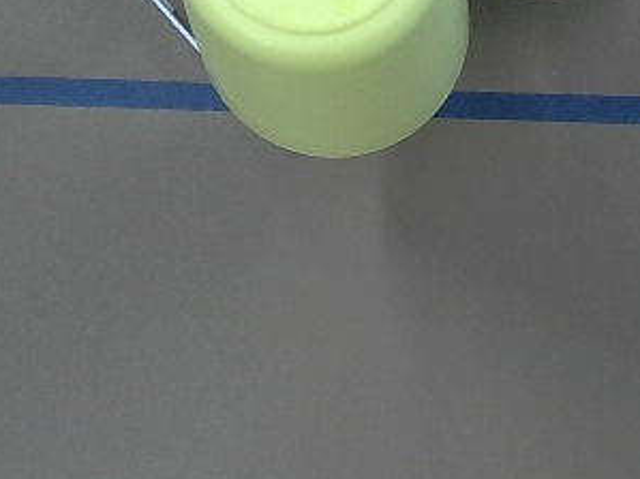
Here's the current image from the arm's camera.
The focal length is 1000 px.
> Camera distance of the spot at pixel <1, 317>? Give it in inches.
About 14.7 inches
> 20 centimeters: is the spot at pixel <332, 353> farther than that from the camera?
Yep
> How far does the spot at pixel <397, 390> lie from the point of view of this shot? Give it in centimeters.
About 35.7 centimeters
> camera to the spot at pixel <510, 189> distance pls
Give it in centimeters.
About 35.5 centimeters
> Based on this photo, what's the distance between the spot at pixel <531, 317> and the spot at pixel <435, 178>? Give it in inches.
About 2.4 inches
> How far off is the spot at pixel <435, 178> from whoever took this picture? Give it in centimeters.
About 35.9 centimeters
